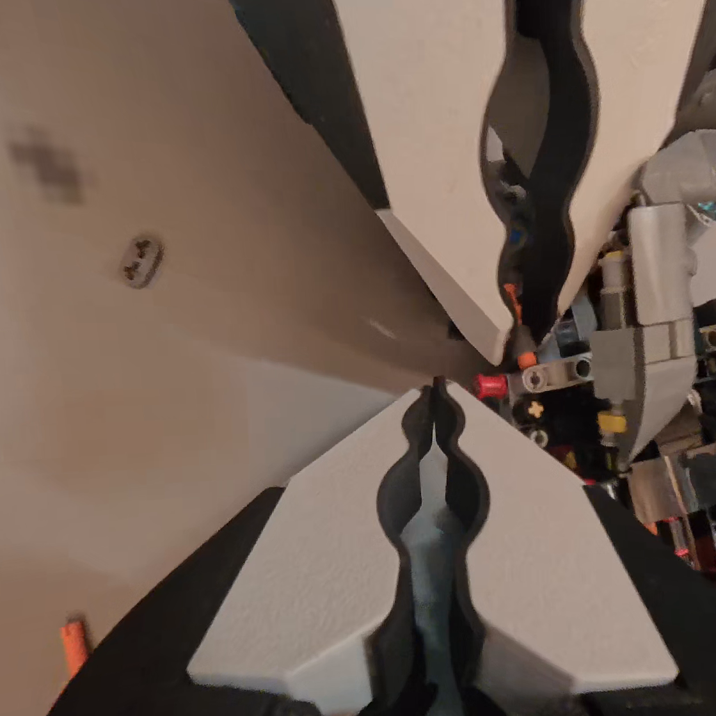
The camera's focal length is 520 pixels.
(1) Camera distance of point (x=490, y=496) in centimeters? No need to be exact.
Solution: About 9 cm.
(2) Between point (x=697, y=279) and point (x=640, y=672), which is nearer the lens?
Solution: Point (x=640, y=672).
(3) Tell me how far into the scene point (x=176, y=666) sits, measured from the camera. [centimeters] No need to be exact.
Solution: About 6 cm.
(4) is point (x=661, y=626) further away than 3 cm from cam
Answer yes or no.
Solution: Yes.
